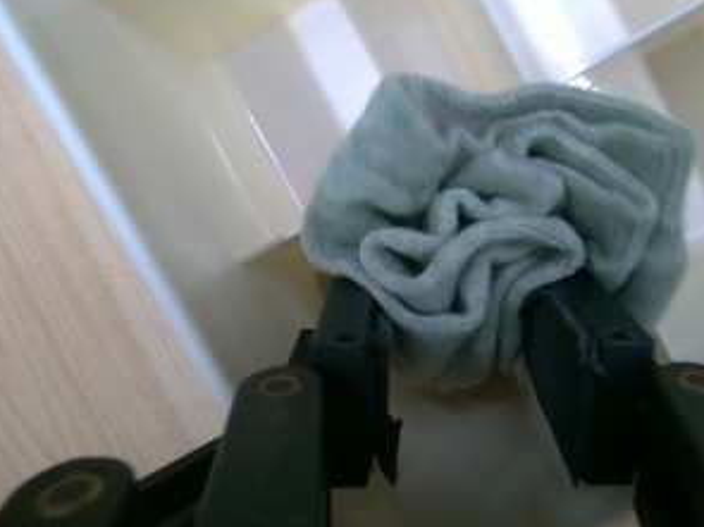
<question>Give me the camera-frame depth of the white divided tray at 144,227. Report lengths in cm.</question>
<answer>7.7 centimetres.</answer>
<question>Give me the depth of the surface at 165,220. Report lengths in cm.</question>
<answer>8.6 centimetres.</answer>
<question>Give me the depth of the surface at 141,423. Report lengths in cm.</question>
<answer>16.2 centimetres.</answer>
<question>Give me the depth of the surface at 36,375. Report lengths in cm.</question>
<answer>16.5 centimetres.</answer>
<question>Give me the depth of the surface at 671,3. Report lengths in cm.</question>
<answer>12.7 centimetres.</answer>
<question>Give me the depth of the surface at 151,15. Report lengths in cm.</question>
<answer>11.6 centimetres.</answer>
